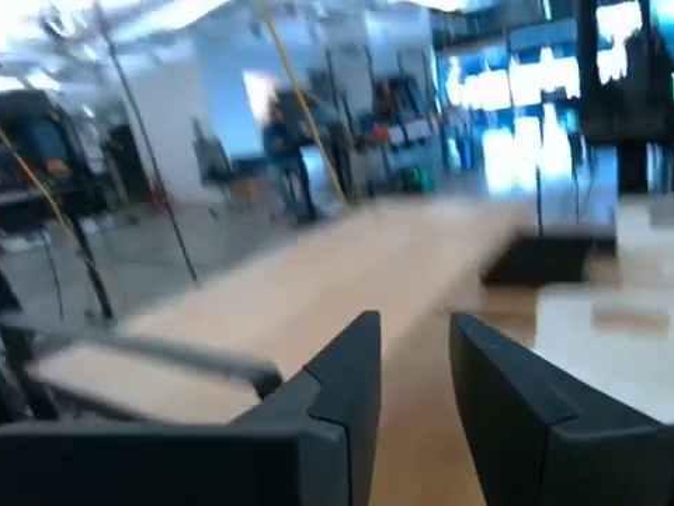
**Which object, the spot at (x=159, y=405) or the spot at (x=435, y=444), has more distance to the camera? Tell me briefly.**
The spot at (x=435, y=444) is deeper.

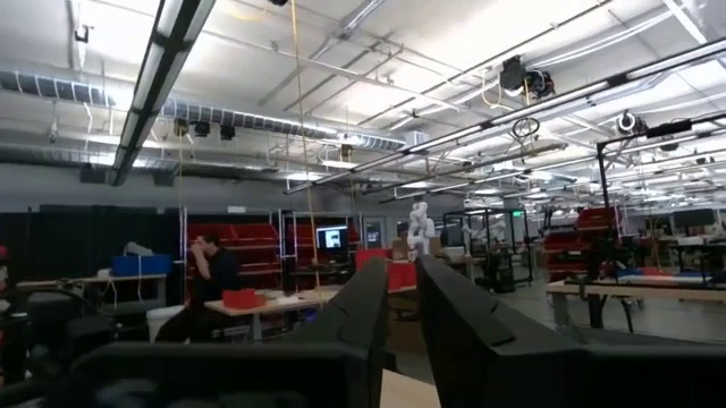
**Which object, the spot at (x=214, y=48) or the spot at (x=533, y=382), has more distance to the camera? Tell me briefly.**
The spot at (x=214, y=48) is deeper.

